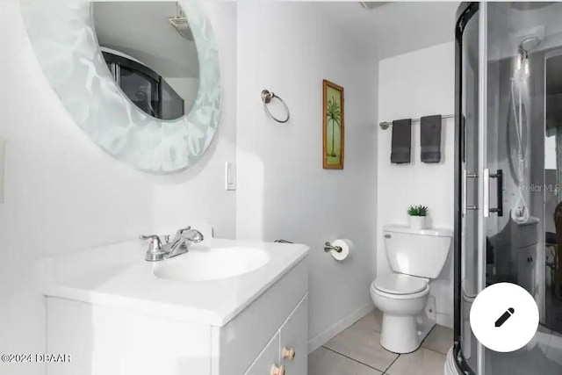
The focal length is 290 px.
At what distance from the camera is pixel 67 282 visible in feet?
2.25

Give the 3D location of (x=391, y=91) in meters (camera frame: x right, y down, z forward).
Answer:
(0.92, -0.80, 2.42)

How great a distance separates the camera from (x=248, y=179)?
1437 mm

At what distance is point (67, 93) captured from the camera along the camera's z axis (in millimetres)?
726

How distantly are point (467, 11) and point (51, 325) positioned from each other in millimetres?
1960

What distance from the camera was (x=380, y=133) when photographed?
8.13 feet

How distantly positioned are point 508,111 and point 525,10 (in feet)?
1.38

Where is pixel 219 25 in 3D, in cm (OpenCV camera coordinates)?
(-27, -72, 129)

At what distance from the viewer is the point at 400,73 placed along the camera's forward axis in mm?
2385

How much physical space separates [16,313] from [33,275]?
81 millimetres

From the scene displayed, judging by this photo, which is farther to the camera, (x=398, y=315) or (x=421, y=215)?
(x=421, y=215)

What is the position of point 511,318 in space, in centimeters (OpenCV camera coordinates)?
(84, 47, 105)

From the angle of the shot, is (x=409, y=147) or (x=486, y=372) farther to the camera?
(x=409, y=147)

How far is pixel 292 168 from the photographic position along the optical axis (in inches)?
64.6

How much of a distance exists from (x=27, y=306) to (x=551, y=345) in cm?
189

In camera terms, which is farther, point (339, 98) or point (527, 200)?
point (339, 98)

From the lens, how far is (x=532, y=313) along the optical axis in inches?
42.4

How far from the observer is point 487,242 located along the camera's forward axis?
4.26ft

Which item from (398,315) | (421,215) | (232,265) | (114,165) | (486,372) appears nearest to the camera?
(114,165)

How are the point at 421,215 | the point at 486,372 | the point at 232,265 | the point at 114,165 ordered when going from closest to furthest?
the point at 114,165 → the point at 232,265 → the point at 486,372 → the point at 421,215

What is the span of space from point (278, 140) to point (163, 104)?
2.23 feet

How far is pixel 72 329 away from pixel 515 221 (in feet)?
5.41

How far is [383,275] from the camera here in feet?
6.57
